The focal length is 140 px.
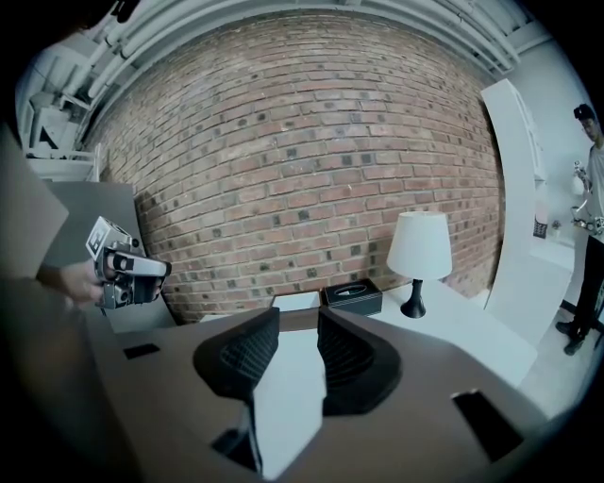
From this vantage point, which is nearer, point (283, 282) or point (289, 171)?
point (289, 171)

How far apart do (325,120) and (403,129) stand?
35.5cm

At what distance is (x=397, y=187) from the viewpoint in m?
0.510

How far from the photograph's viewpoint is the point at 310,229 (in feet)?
1.799

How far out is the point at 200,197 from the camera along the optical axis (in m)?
0.516

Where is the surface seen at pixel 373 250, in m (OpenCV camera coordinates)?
(0.300, 0.048, 0.566)

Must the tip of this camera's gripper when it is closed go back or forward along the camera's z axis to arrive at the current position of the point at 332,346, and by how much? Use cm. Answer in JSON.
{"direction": "back", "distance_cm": 2.3}

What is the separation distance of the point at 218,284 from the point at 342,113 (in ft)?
3.018

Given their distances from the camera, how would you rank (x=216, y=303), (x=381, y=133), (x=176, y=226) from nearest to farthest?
1. (x=381, y=133)
2. (x=176, y=226)
3. (x=216, y=303)

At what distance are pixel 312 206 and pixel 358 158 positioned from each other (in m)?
0.263

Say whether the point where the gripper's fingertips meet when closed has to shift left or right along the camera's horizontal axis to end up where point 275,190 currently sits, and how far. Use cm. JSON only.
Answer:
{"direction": "left", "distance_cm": 9.7}

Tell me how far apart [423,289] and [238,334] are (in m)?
0.785

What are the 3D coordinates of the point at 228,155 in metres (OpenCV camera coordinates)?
(-0.295, -0.337, 0.483)

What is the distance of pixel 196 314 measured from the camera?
643 mm

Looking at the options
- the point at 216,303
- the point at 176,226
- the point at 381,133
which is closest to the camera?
the point at 381,133

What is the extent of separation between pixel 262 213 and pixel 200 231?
30.2 cm

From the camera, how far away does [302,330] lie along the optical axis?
0.487 m

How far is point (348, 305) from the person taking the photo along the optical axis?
1.541 feet

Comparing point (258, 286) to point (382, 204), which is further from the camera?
point (258, 286)

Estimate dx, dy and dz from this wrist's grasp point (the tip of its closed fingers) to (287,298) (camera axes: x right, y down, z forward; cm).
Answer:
(-5.9, 20.3, 47.6)

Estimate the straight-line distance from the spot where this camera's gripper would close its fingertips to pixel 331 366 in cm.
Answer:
5.5

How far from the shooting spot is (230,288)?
603mm

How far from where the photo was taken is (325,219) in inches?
21.31

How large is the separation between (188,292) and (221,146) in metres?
0.736

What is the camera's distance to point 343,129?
1.522 ft

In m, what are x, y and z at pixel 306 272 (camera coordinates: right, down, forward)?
(0.015, 0.138, 0.585)
